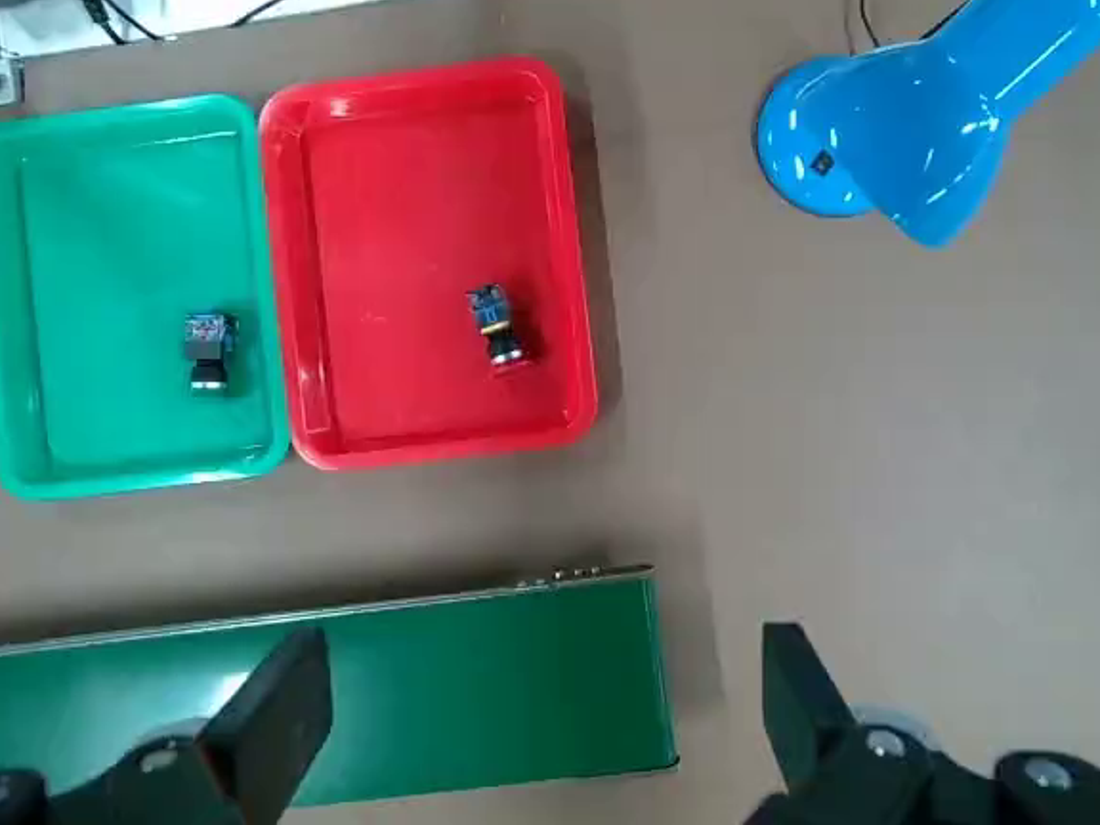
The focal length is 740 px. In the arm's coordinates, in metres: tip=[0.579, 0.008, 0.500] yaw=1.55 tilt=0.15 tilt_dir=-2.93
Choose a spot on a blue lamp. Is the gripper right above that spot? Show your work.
Blue lamp: at (944, 90)
Spot straight below the gripper: (605, 450)
Error right in the picture ≈ 0.165 m
Error up in the picture ≈ 0.187 m
Picture right, in the arm's axes = (cos(yaw), sin(yaw)) = (cos(1.55), sin(1.55)) = (0.021, 1.000)
Picture up, in the arm's axes = (-sin(yaw), cos(yaw)) = (-1.000, 0.021)
Move = error right × picture right + error up × picture up = 0.165 × (0.021, 1.000) + 0.187 × (-1.000, 0.021) = (-0.184, 0.169) m
New position = tip + move = (0.579, 0.008) + (-0.184, 0.169) = (0.395, 0.177) m
Length of the move = √((-0.184)² + 0.169²) = 0.250 m
Lined up (within 0.02 m)? 0.250 ≥ 0.02, so no
